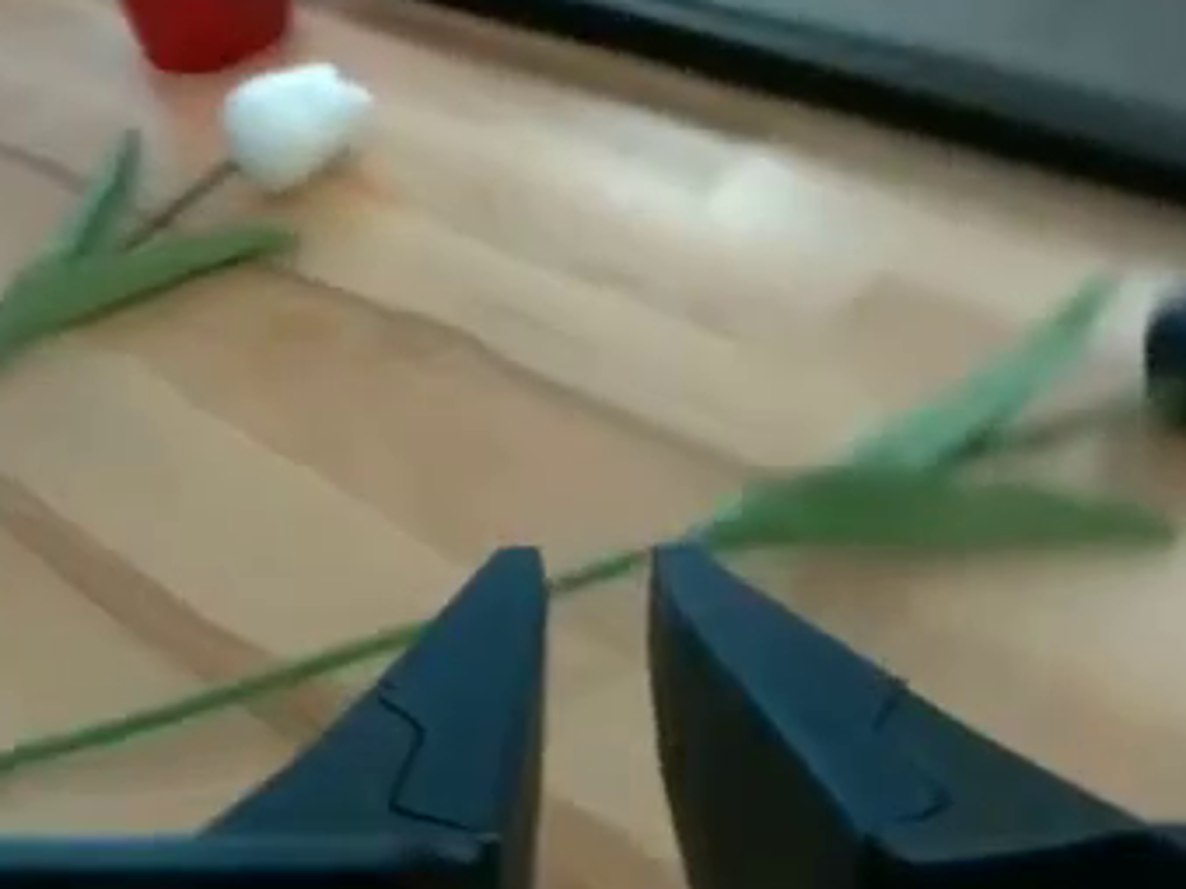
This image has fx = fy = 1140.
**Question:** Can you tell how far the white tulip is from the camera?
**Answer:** 344 mm

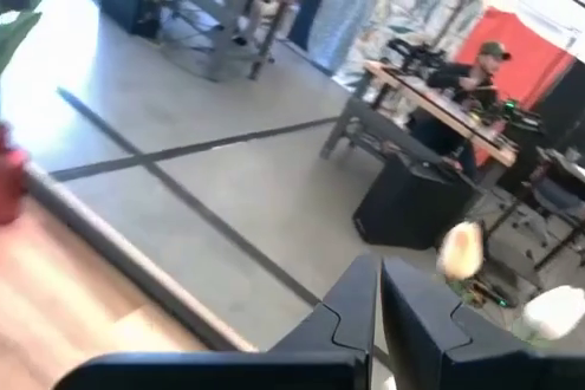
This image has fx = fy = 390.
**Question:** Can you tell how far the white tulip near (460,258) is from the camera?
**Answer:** 329 mm

